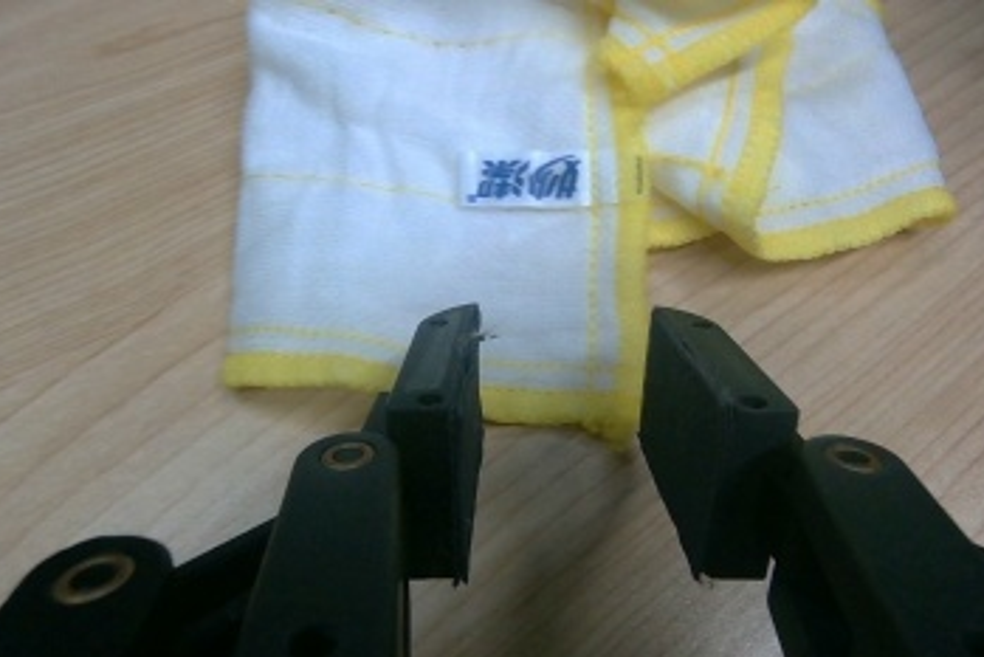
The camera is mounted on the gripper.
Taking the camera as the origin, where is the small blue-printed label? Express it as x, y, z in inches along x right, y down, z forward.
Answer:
0.2, -1.3, 5.1
